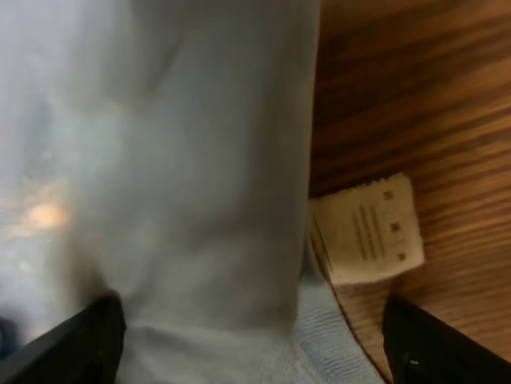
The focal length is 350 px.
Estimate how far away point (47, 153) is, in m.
0.079
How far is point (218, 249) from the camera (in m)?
0.084
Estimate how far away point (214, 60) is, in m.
0.068
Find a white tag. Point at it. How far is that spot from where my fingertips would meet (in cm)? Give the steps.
Where the fingertips would meet: at (252, 317), depth ≈ 9.5 cm
White tag: at (364, 228), depth ≈ 8.6 cm
Ahead = object depth − fingertip depth = 8.6 − 9.5 = -0.9 cm
Right of the fingertips ≈ 2.8 cm
Down from the fingertips ≈ -2.5 cm
Straight-line distance = √(ahead² + right² + down²) = √((-0.9)² + 2.8² + (-2.5)²) = 3.9 cm
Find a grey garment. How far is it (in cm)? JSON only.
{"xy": [113, 113], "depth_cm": 7.5}
